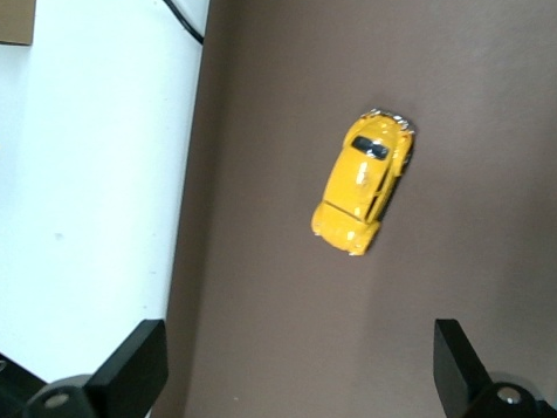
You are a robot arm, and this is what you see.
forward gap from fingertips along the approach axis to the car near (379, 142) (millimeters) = 156
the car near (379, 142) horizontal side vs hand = right
